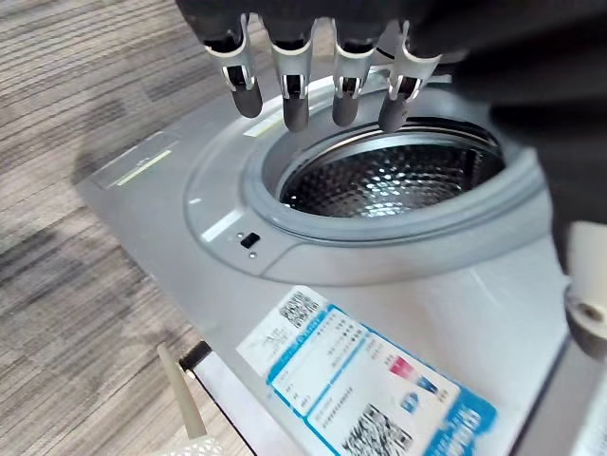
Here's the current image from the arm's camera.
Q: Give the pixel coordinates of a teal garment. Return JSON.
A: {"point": null}
Q: depth from camera for the printed label at (366, 379)
Use cm. Return JSON.
A: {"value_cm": 13.8}
Q: depth from camera for the spot at pixel (45, 259)
Use cm. Return JSON.
A: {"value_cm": 50.0}
Q: i need the depth for the spot at pixel (471, 423)
Use cm. Return JSON.
A: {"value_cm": 11.5}
